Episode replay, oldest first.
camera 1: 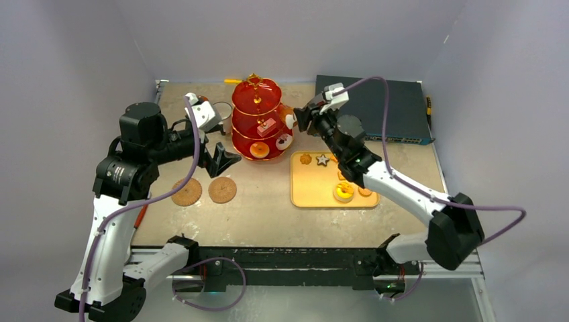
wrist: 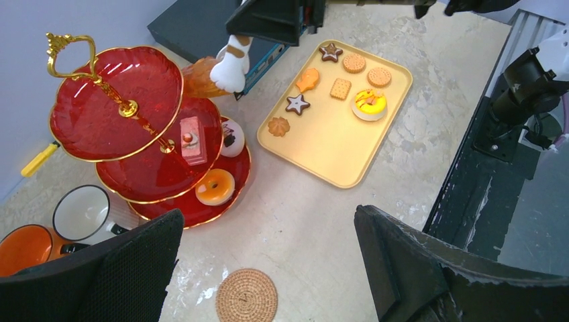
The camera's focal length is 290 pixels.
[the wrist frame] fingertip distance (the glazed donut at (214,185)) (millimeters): 382
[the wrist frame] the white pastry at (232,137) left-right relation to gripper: left
